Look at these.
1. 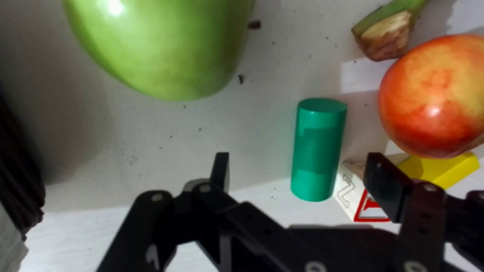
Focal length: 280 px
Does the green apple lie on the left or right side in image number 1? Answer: left
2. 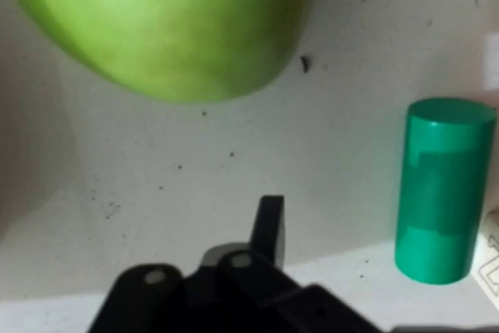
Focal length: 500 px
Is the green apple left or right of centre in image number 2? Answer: left
